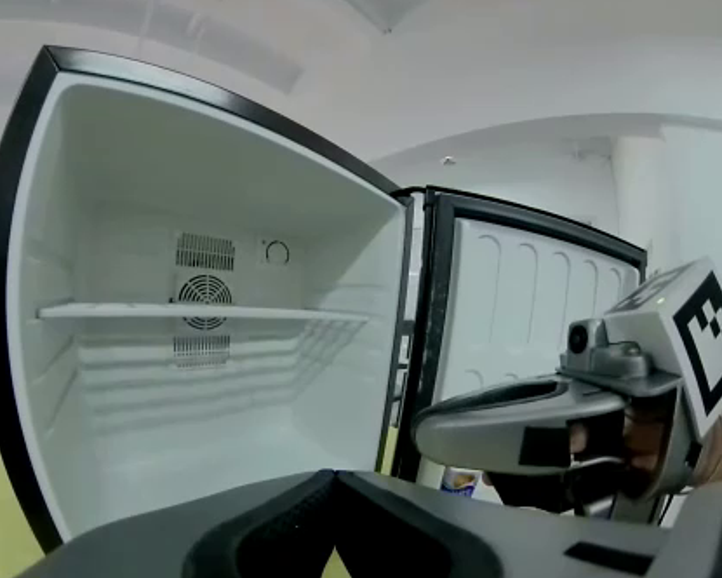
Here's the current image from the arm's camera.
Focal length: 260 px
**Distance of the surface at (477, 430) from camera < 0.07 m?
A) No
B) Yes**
A) No

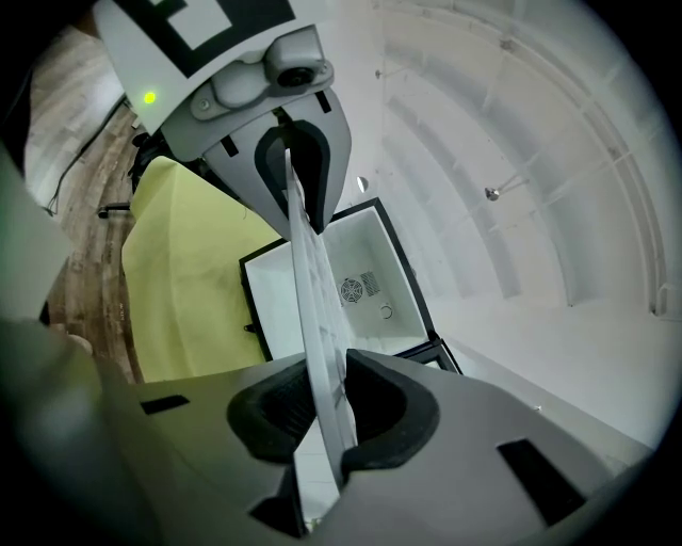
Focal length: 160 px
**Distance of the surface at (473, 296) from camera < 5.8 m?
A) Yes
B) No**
A) Yes

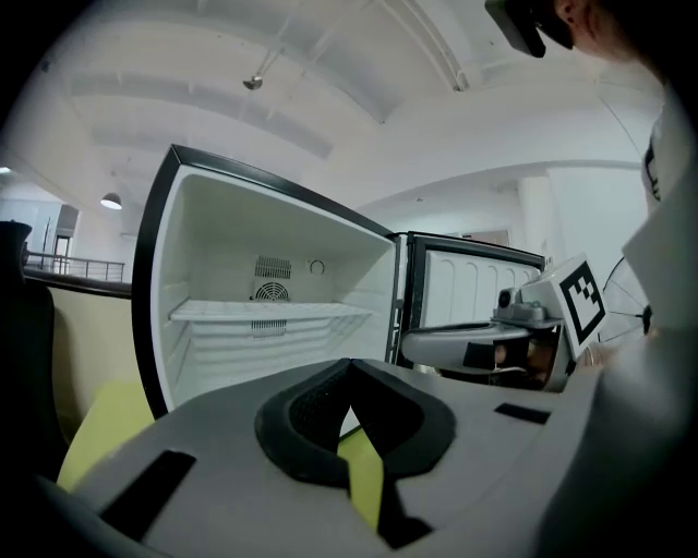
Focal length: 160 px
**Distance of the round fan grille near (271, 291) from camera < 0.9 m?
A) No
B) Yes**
B) Yes

